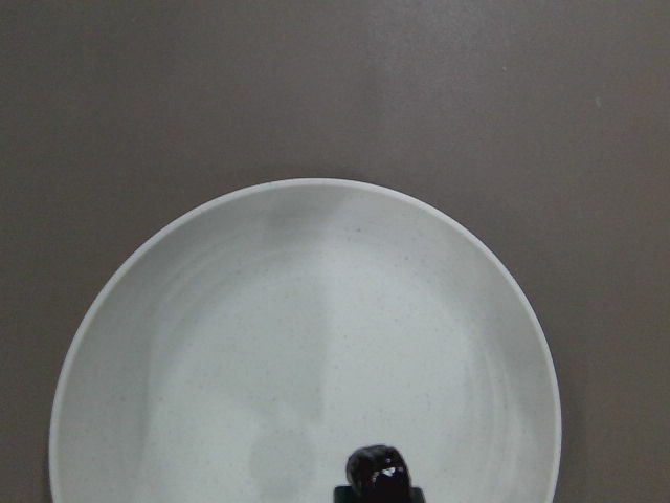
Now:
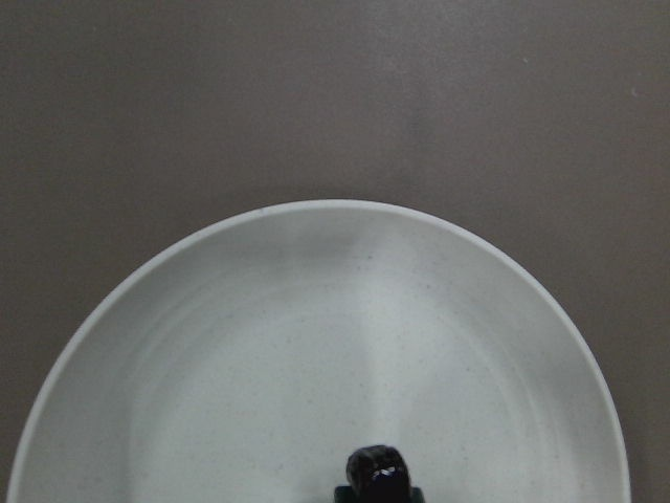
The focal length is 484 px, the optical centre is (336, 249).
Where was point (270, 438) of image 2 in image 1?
[266, 376]
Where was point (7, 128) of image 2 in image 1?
[55, 102]
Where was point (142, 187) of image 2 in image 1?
[168, 159]
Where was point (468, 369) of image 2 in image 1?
[436, 329]
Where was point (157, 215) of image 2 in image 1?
[180, 184]
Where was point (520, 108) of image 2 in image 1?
[497, 110]
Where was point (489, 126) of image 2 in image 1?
[469, 124]
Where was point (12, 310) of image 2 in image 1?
[54, 257]
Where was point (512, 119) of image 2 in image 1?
[489, 119]
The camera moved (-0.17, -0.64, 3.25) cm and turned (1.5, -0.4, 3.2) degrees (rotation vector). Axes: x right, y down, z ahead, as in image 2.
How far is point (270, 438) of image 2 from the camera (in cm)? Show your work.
In image 1: (266, 376)
Lens distortion: small
Without the rotation = (266, 376) rotated by (-1.5, 0.4, -3.2) degrees = (277, 393)
Parallax in y = 393 - 438 = -45 px
Pixels from centre = 393 - 249 = 144 px
Depth = (focal length * move down - pixels from centre * move ahead) / parallax = (484 * (-0.64) - 144 * 3.25) / (-45) = (-309.76 - 468) / (-45) = -777.76 / (-45) = 17.3 cm
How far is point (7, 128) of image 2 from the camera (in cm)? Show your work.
In image 1: (55, 102)
Lens distortion: small
Without the rotation = (55, 102) rotated by (-1.5, 0.4, -3.2) degrees = (54, 132)
Parallax in x = 54 - 7 = 47 px
Pixels from centre = 54 - 336 = -282 px
Depth = (focal length * move right - pixels from centre * move ahead) / parallax = (484 * (-0.17) - (-282) * 3.25) / 47 = (-82.28 - (-916.5)) / 47 = 834.22 / 47 = 17.7 cm
